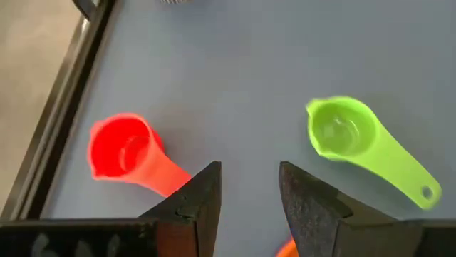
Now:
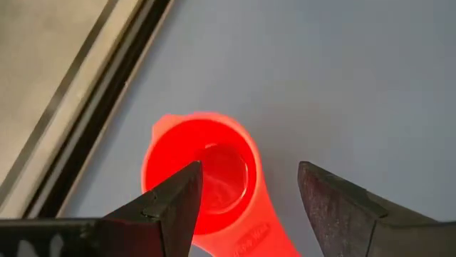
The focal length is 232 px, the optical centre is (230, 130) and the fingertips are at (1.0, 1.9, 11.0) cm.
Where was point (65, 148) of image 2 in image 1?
[41, 163]
